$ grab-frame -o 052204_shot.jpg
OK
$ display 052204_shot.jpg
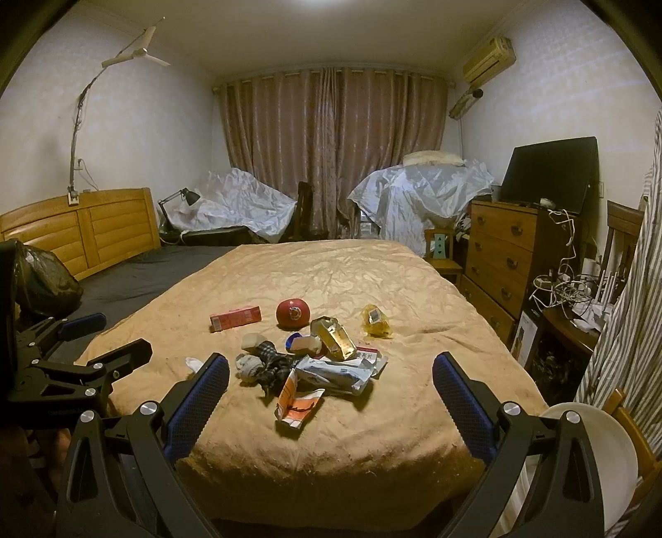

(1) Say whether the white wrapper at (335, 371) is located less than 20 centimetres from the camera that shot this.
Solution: nope
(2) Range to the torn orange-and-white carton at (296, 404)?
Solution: about 34.6 centimetres
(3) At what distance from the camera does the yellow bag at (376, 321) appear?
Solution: about 53.2 centimetres
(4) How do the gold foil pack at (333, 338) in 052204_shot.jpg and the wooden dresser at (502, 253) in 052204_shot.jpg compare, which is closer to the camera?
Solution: the gold foil pack
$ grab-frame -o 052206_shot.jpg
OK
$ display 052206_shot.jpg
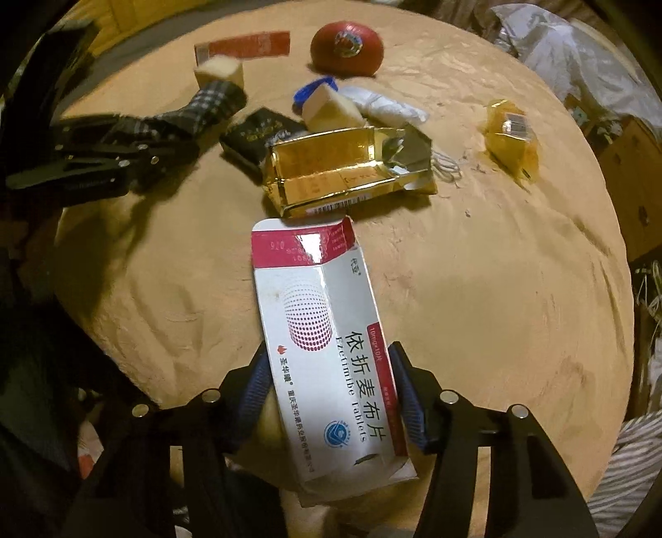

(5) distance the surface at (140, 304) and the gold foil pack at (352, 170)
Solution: about 17.0 centimetres
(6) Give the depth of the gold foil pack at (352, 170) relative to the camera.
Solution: about 14.3 centimetres
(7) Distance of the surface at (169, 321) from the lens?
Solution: about 13.9 centimetres
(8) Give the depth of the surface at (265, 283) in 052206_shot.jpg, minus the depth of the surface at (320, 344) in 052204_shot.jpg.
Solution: -36.0 centimetres
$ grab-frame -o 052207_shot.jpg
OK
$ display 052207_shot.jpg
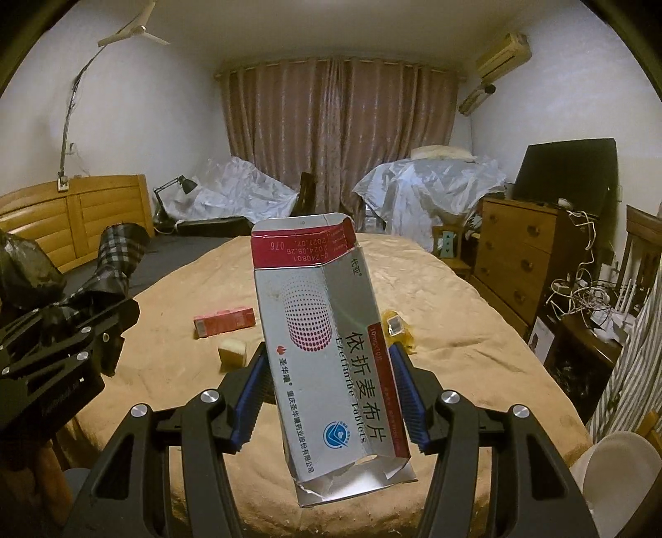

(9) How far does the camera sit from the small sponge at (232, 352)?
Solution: about 36.9 centimetres
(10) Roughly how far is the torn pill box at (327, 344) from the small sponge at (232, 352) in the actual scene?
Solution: about 32.5 centimetres
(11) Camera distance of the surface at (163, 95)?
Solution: about 136.7 centimetres
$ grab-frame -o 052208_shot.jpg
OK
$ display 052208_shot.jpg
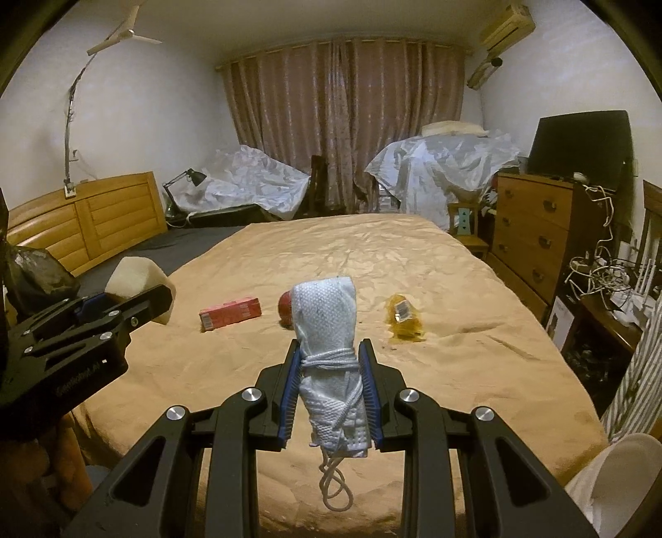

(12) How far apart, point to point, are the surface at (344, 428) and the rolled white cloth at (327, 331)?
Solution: about 4.5 centimetres
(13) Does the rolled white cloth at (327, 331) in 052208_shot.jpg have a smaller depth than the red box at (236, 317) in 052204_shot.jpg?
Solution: yep
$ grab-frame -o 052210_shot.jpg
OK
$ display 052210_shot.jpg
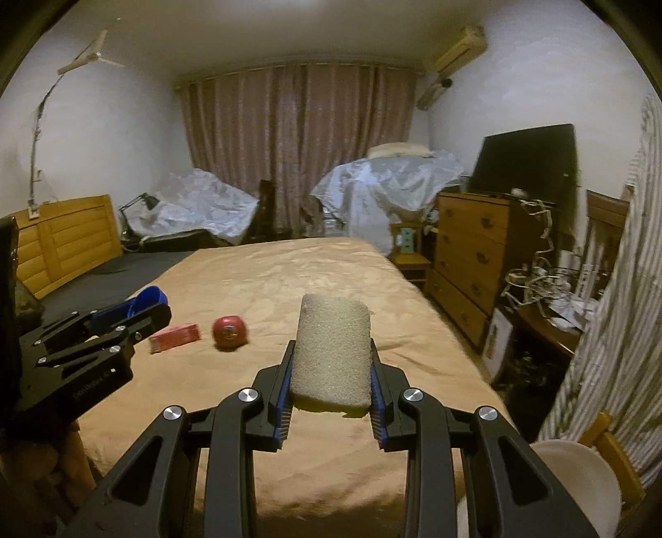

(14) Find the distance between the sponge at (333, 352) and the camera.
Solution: about 10.1 centimetres
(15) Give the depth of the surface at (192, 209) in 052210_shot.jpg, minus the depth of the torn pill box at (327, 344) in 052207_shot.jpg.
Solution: 188.0 centimetres
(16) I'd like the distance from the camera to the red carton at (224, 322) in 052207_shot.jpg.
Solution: about 47.6 centimetres
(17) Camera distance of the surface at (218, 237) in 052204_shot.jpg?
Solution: about 176.6 centimetres
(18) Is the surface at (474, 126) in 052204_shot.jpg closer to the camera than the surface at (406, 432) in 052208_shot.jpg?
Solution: nope
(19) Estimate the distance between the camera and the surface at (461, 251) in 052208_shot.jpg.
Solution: about 76.3 centimetres
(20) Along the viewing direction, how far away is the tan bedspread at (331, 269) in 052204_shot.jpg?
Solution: about 105.2 centimetres
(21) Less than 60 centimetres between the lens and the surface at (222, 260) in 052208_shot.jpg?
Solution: nope
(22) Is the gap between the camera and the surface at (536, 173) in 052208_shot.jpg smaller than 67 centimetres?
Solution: nope
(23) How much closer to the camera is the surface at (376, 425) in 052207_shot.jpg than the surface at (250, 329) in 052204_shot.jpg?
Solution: 49.5 centimetres
